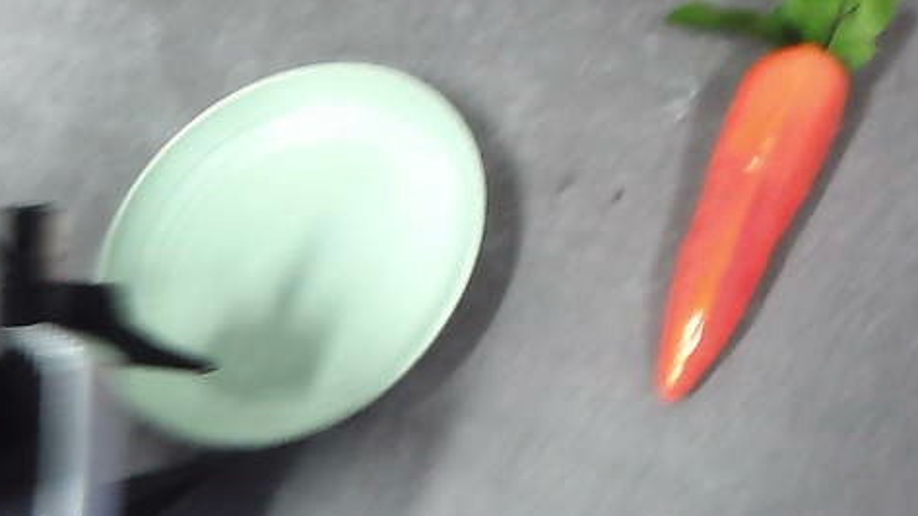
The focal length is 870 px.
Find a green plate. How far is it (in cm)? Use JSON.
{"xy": [294, 245], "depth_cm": 43.4}
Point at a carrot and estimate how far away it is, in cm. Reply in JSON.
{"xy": [785, 115], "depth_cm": 32.5}
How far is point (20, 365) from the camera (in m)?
0.273
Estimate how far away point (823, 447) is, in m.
0.311
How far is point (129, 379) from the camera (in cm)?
43.1
